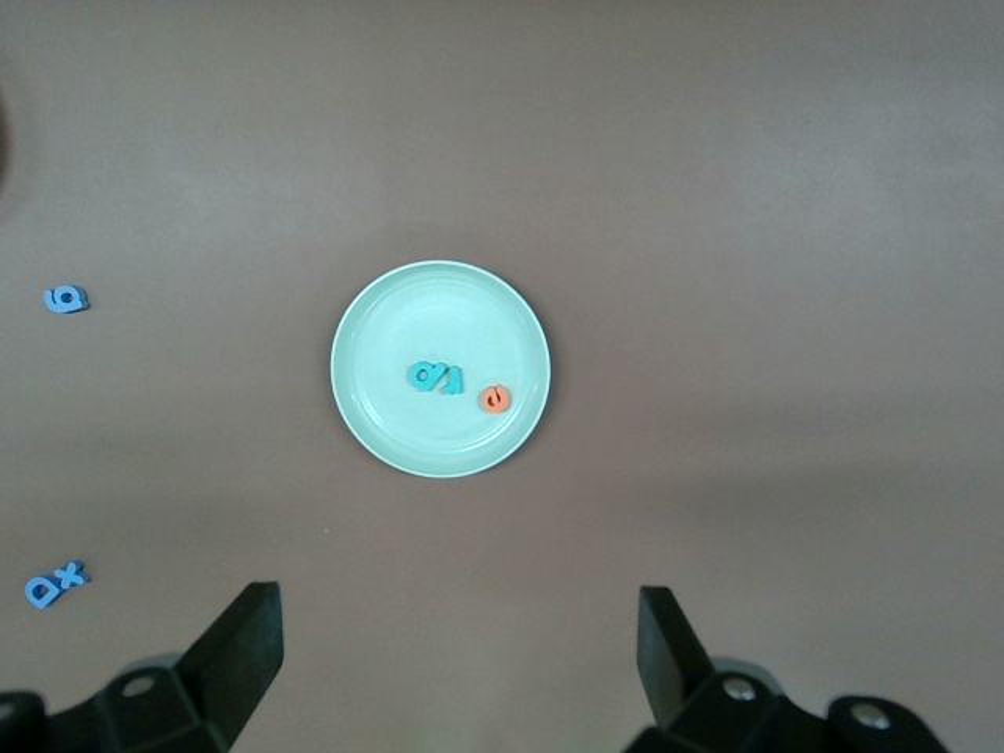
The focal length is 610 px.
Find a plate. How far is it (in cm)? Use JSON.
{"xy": [436, 333], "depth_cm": 56.2}
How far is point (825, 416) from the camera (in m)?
0.577
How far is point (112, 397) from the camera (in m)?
0.583
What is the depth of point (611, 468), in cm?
58.8
